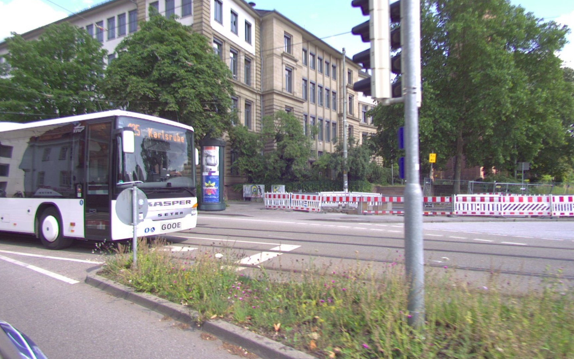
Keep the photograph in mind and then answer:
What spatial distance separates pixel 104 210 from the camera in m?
7.01

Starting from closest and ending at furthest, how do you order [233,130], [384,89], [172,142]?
[384,89], [172,142], [233,130]

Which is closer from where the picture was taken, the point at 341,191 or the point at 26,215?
the point at 26,215

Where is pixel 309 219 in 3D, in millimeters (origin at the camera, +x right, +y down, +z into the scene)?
(1065, 1846, 15602)

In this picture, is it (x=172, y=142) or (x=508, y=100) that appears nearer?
(x=172, y=142)

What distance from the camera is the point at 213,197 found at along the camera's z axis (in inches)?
854

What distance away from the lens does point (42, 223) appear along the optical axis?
8.10 metres

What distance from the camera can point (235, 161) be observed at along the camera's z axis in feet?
110

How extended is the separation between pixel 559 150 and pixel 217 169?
35.6m

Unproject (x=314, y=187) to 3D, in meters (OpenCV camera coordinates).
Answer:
(2.19, 0.62, 26.90)

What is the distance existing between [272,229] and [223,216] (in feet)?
25.1

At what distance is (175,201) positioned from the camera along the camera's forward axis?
8217 millimetres

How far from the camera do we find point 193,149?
30.4ft

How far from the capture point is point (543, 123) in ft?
88.9

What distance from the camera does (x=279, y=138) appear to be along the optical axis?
29.2 m

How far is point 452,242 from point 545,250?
184 centimetres

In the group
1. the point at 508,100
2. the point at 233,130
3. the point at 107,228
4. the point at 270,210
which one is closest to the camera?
the point at 107,228

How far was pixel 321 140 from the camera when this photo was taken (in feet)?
146

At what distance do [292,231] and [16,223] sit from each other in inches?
289

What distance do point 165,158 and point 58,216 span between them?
291 centimetres

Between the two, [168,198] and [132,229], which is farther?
[168,198]

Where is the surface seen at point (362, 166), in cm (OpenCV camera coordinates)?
(558, -95, 2474)

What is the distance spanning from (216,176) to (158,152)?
11449 mm
